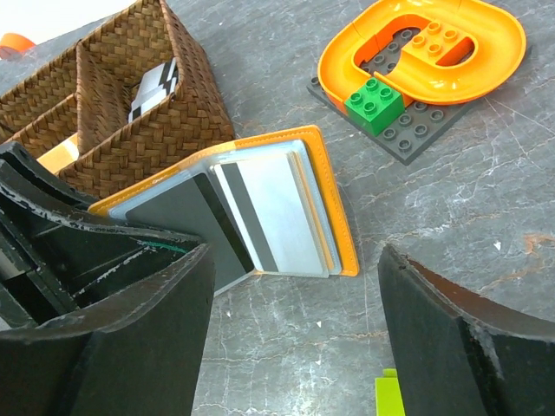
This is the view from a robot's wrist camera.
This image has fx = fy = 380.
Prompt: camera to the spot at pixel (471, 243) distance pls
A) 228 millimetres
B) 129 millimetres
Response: A

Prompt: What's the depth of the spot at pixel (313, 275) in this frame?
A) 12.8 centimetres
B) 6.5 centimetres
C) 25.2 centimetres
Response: C

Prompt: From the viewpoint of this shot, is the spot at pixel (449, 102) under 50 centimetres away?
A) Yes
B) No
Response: A

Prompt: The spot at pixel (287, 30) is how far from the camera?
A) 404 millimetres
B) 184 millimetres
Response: A

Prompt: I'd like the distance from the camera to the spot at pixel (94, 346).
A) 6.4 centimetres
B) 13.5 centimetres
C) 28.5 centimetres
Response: A

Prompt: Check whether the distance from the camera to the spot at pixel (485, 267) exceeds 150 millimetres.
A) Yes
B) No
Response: A

